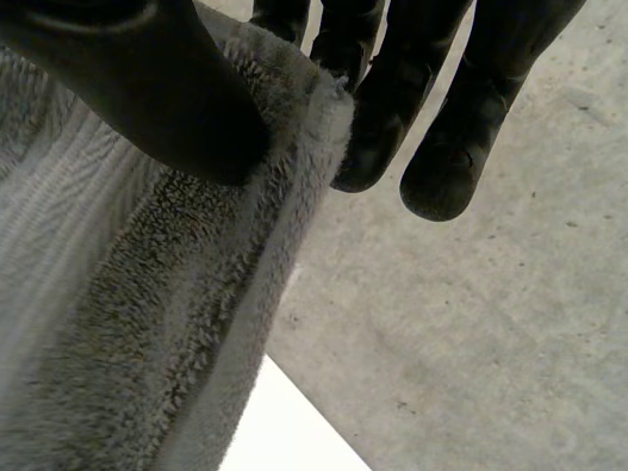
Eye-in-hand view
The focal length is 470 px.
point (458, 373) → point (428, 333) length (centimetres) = 6.7
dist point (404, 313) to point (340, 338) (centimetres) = 10.7
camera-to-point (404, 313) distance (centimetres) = 69.0
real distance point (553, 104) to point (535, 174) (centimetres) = 9.2
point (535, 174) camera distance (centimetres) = 62.3
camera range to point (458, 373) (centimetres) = 66.5
